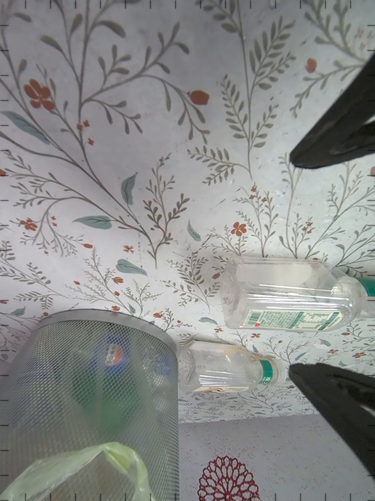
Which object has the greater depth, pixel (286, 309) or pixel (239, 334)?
Ranking pixel (286, 309) and pixel (239, 334) by depth, the farther comes out as pixel (239, 334).
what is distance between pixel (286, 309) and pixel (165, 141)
Taking depth into account, pixel (286, 309) and pixel (165, 141) are 158 mm apart.
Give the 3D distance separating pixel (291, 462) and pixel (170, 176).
The 3D distance between pixel (291, 462) and pixel (170, 176) comes to 812 mm.
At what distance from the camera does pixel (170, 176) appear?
Looking through the camera, pixel (170, 176) is about 167 mm away.
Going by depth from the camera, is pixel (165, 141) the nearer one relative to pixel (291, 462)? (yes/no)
Yes
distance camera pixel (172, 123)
From the viewpoint of this photo, pixel (172, 123) is 146 mm away.
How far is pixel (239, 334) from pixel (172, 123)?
The distance of pixel (239, 334) from pixel (172, 123) is about 280 mm.
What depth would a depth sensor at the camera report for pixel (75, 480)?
The z-distance from the camera to pixel (75, 480) is 146 mm.
